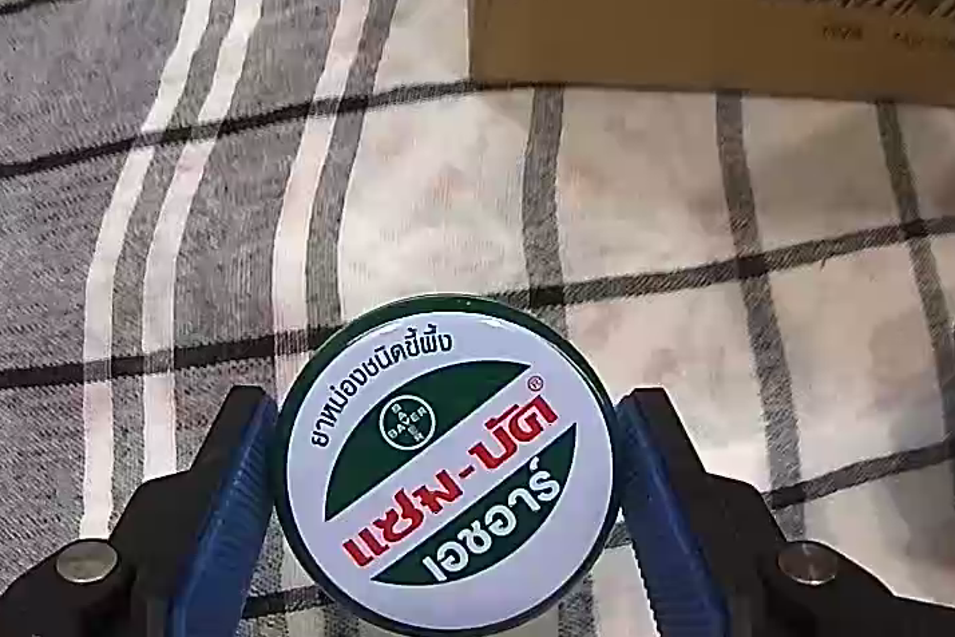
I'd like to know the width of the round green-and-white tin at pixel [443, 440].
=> 4.5 cm, roughly.
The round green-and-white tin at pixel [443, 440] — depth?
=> It's roughly 10.5 cm from the lens.
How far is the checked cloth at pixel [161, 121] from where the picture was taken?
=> I'd say 20.8 cm.
